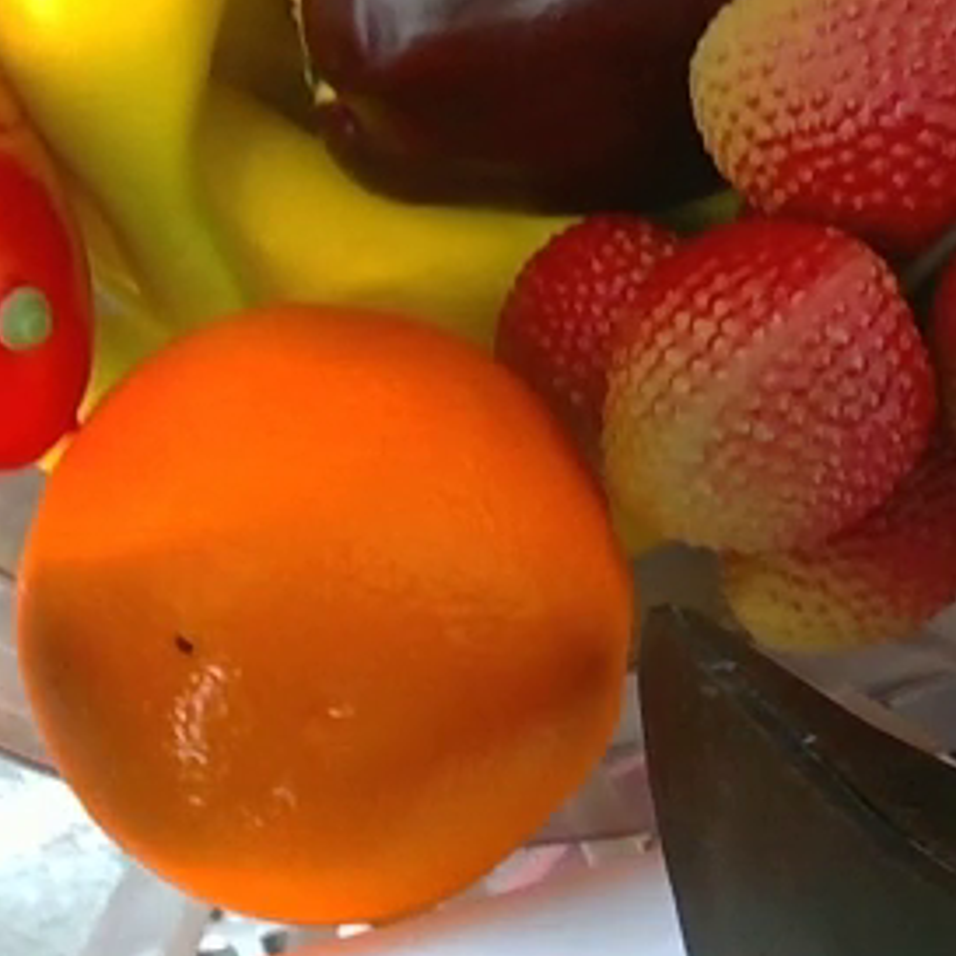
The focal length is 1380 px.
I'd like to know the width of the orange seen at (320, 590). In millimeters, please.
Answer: 69 millimeters
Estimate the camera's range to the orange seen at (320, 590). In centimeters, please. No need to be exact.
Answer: 14 centimeters
